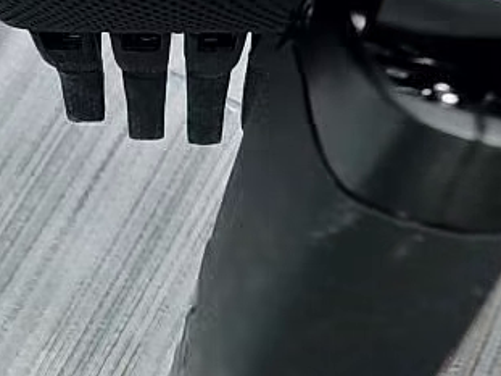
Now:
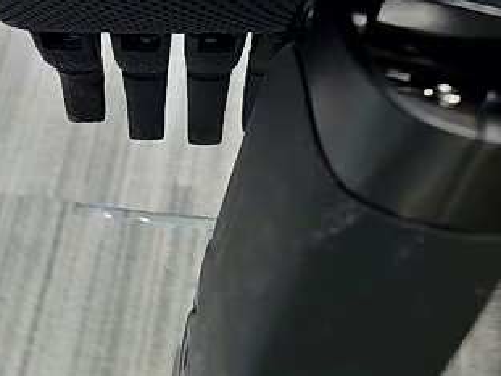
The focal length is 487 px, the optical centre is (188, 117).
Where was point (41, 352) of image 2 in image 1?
[100, 189]
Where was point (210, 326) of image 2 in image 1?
on the gripper
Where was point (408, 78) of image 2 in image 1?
on the gripper
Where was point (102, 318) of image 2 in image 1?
[165, 181]
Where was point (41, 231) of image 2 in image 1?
hidden
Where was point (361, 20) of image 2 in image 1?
on the gripper
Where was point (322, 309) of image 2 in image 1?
on the gripper
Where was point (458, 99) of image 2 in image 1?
on the gripper
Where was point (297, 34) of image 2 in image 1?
on the gripper
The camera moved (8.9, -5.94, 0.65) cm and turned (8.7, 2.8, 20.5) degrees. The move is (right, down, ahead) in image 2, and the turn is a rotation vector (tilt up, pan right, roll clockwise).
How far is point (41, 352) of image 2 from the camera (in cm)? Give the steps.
Match in image 1: (100, 189)
Lens distortion: small
With the camera's turn undone = (100, 189) rotated by (-8.7, -2.8, -20.5) degrees = (118, 299)
Shift in x = 118 - 41 = 77 px
Pixels from centre = 118 - 188 = -70 px
Depth = (focal length * move right - pixels from centre * move ahead) / shift = (487 * 8.9 - (-70) * 0.65) / 77 = (4334.3 - (-45.5)) / 77 = 4379.8 / 77 = 56.9 cm
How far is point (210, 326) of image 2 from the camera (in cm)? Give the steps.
Match in image 1: it moves with the camera, so can't triangulate
Depth by eye: about 7.9 cm
